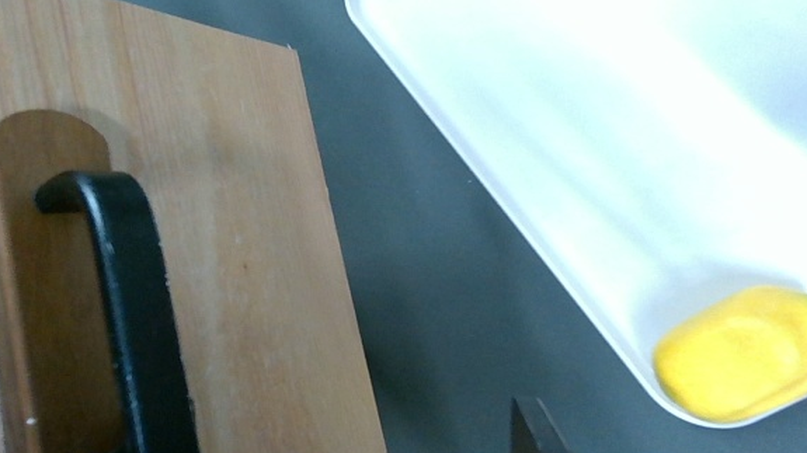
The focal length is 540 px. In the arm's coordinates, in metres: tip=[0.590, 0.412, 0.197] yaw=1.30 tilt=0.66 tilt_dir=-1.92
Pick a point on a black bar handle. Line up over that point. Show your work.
Black bar handle: pixel (136, 349)
Going straight down, the gripper lands at: (580, 286)
Error right in the image ≈ -0.007 m
Error up in the image ≈ 0.031 m (measured parallel to the ground, though from here the point appears below the landing spot)
Image right, in the arm's axes = (cos(yaw), sin(yaw)) = (cos(1.30), sin(1.30)) = (0.267, 0.964)
Image up, in the arm's axes = (-sin(yaw), cos(yaw)) = (-0.964, 0.267)
Move = error right × image right + error up × image up = -0.007 × (0.267, 0.964) + 0.031 × (-0.964, 0.267) = (-0.032, 0.002) m
Goal = tip + move = (0.590, 0.412) + (-0.032, 0.002) = (0.558, 0.414) m
Length of the move = √((-0.032)² + 0.002²) = 0.032 m
Already lined up (within 0.02 m)? 0.032 ≥ 0.02, so no
